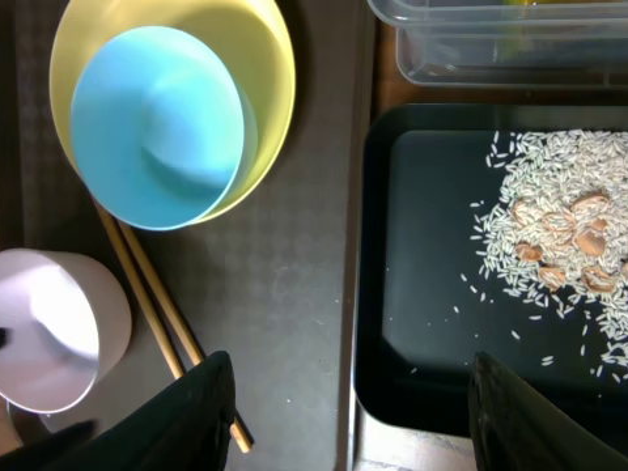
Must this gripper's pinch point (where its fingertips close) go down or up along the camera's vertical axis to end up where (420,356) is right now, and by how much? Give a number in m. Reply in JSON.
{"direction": "down", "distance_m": 0.046}

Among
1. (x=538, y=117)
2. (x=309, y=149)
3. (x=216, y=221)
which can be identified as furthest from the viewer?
(x=216, y=221)

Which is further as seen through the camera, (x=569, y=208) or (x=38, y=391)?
(x=38, y=391)

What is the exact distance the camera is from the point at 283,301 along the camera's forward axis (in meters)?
0.30

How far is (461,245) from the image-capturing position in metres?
0.26

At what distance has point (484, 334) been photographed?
0.26 m

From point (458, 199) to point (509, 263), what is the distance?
0.05 meters

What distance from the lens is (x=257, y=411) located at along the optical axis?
0.32m

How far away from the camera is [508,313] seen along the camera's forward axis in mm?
256

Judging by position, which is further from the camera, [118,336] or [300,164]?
[118,336]

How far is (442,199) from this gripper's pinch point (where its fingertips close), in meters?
0.19

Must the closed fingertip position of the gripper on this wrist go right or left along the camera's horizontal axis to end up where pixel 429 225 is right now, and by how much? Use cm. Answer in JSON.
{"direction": "right", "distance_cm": 6.7}

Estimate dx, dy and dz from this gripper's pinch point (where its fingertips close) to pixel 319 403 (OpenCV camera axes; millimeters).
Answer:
(-2, 86, 209)

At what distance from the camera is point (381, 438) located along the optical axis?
0.973ft

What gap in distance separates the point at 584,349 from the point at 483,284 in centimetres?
7.1

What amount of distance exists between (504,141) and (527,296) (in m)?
0.10

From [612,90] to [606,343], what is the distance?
147 mm

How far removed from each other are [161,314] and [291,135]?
17.1cm

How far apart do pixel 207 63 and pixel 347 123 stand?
0.339 ft

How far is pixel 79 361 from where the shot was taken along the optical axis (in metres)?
0.36

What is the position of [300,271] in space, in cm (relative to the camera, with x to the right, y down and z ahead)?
(-0.9, 2.5, 29.7)

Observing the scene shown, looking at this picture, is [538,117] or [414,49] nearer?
[538,117]

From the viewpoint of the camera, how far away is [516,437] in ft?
0.24

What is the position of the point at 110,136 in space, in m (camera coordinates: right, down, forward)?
(-0.137, -0.067, 0.296)

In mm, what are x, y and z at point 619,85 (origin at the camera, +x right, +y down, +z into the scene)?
(171, -84, 222)

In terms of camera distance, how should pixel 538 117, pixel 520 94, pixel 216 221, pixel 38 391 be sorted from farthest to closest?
1. pixel 38 391
2. pixel 216 221
3. pixel 520 94
4. pixel 538 117

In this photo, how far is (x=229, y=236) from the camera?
0.31m
